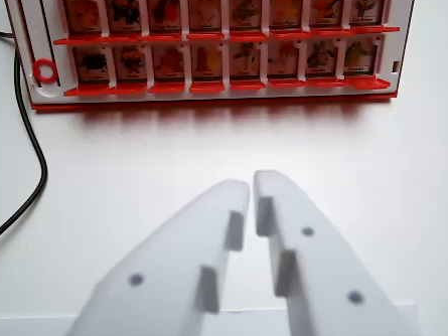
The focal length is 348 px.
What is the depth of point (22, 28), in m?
0.271
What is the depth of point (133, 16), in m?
0.273
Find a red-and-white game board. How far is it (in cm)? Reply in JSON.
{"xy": [212, 13], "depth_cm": 27.4}
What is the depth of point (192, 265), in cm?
6.8
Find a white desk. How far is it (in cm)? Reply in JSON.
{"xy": [433, 154], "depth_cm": 28.1}
